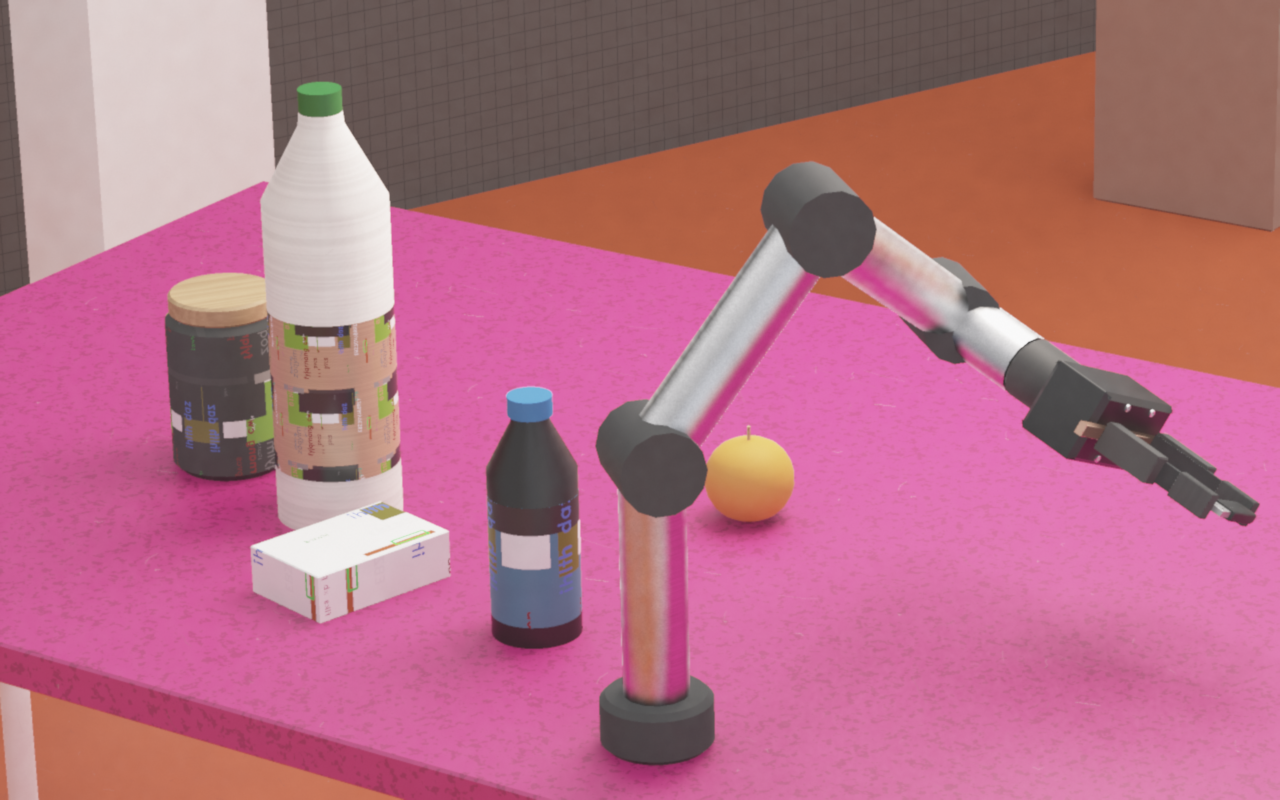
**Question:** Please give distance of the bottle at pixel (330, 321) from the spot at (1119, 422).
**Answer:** Approximately 0.55 meters

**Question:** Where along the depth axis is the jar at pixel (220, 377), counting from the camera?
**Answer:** Approximately 3.15 meters

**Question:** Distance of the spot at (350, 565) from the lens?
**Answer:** Approximately 2.95 meters

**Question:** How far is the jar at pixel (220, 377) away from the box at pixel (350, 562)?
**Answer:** Approximately 0.25 meters

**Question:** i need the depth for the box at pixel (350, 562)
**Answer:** Approximately 2.96 meters

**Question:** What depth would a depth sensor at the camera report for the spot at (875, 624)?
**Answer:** Approximately 2.93 meters

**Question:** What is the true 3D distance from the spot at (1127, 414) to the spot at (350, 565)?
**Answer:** Approximately 0.52 meters

